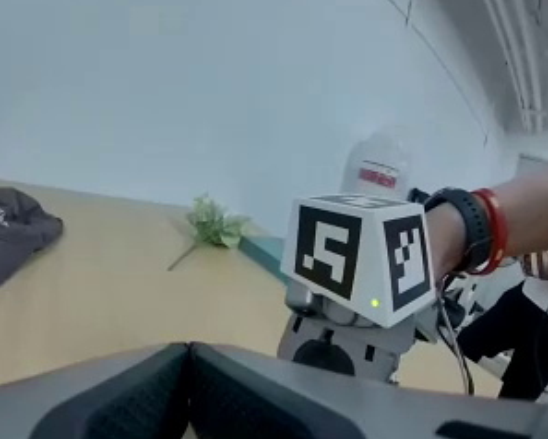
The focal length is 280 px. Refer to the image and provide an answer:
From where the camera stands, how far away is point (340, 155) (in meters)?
1.672

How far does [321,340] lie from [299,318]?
0.030m

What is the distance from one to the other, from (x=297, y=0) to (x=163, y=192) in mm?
1141

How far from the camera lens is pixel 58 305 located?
0.276 m

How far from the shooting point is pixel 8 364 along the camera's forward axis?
0.166m

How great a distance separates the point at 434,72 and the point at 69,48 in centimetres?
268.5

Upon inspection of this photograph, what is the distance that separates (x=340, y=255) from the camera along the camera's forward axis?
0.604 feet

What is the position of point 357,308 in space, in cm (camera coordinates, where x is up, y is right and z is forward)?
(-5.5, 5.3, 17.4)

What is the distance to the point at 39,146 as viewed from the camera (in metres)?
0.695

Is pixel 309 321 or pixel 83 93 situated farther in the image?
pixel 83 93

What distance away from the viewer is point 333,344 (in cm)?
22.5

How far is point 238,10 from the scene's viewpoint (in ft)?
3.331

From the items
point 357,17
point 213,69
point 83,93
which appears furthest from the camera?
point 357,17

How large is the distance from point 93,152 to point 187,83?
45.1cm

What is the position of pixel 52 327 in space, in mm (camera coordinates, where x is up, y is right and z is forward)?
(-129, -241, 239)

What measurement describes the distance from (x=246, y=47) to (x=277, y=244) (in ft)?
2.828

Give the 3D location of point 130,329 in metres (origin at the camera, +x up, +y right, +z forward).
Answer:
(-0.142, -0.173, 0.304)

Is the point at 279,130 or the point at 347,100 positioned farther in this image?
the point at 347,100

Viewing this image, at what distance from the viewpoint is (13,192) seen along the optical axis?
1.225 feet

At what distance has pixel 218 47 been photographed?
1.011 m

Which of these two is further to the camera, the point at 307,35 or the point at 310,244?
the point at 307,35

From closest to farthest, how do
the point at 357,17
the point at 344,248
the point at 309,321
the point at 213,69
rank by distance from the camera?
1. the point at 344,248
2. the point at 309,321
3. the point at 213,69
4. the point at 357,17

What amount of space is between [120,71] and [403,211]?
3.310 ft
